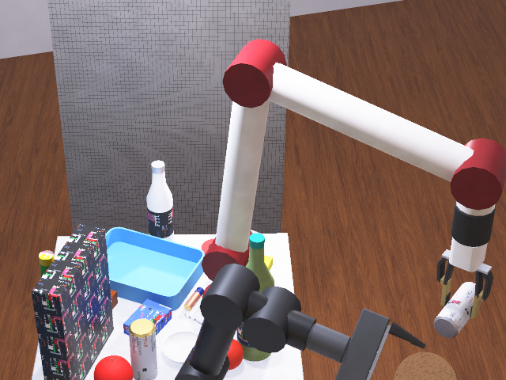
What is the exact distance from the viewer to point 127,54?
8.330 feet

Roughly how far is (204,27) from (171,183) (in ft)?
1.552

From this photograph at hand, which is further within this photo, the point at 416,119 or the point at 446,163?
the point at 416,119

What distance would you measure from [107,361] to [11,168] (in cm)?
239.3

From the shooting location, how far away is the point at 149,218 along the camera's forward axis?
2411 millimetres

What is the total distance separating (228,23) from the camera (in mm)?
2501

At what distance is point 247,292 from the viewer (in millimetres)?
1749

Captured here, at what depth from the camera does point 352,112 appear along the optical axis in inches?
74.04

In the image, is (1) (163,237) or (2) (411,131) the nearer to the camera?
(2) (411,131)

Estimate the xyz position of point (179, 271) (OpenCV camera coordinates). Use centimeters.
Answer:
(-17.1, 18.8, 238.9)

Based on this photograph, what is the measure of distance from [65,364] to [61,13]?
894mm

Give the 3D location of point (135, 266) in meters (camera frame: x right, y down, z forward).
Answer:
(-0.274, 0.178, 2.401)

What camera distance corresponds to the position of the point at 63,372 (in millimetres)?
2024

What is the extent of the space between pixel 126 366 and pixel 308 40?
3.432 m

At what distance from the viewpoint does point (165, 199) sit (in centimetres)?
237.2

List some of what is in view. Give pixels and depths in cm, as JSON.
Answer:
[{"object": "battery", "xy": [194, 298], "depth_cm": 229.1}, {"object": "box", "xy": [74, 306], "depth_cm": 198.7}]

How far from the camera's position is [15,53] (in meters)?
5.065

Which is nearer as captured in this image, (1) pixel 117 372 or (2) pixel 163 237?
(1) pixel 117 372
